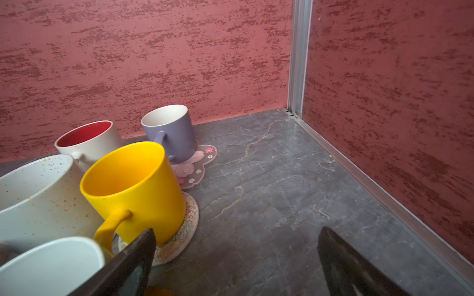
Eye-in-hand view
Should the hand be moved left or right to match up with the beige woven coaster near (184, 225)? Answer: left
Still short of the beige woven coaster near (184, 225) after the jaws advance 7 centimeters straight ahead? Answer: yes
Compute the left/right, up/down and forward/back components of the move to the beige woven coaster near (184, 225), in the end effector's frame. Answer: left 6.4 centimeters / down 10.4 centimeters / forward 9.2 centimeters
